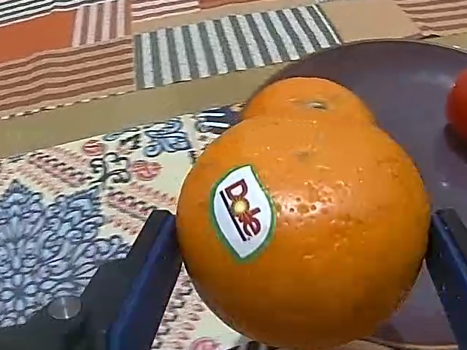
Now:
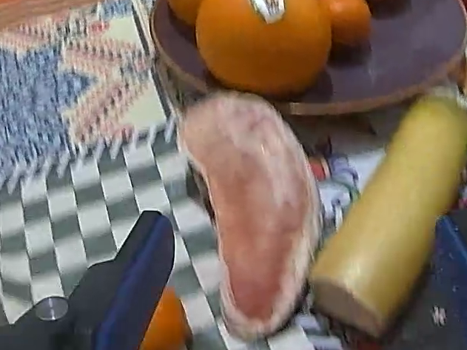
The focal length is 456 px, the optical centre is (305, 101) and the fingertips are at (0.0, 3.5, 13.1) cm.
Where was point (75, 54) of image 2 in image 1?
[119, 209]
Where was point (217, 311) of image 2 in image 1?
out of view
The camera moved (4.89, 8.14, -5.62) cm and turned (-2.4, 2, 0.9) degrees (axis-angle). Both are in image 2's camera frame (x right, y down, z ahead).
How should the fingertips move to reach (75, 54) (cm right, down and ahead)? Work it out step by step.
Same point in image 1: (119, 209)
Lens distortion: too large to triangulate
Depth by eye ≈ 27.5 cm
Right of the camera ≈ -15.3 cm
Down from the camera ≈ -3.1 cm
Offset = (right, down, depth) - fingertips = (-15.3, -3.1, 27.5) - (0.0, 3.5, 13.1) = (-15.3, -6.6, 14.4) cm
Between the fingers? no
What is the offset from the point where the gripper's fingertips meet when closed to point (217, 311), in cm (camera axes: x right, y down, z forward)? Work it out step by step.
Same point in image 1: out of view, so can't triangulate
Depth by eye ≈ 16.3 cm
Right of the camera ≈ -3.5 cm
Down from the camera ≈ 8.3 cm
Offset = (right, down, depth) - fingertips = (-3.5, 8.3, 16.3) - (0.0, 3.5, 13.1) = (-3.5, 4.8, 3.2) cm
Between the fingers? no
